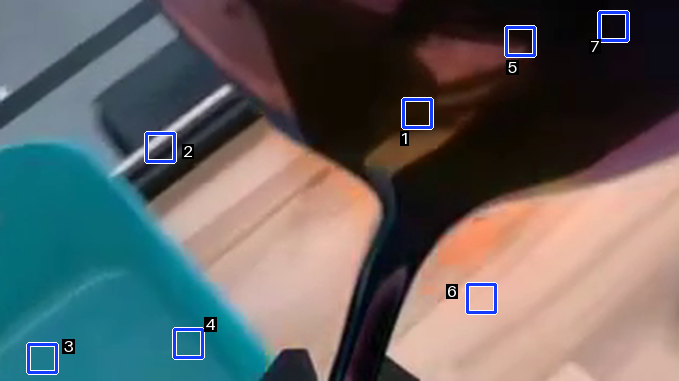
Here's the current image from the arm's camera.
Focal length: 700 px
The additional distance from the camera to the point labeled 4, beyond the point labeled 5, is 33.7cm.
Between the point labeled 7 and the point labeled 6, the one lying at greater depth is the point labeled 6.
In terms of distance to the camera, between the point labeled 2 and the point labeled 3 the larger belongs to the point labeled 2.
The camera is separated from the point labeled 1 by 7.2cm.
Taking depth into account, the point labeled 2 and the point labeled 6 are 23.5cm apart.
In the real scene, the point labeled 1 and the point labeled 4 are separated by 36.1cm, point to point.
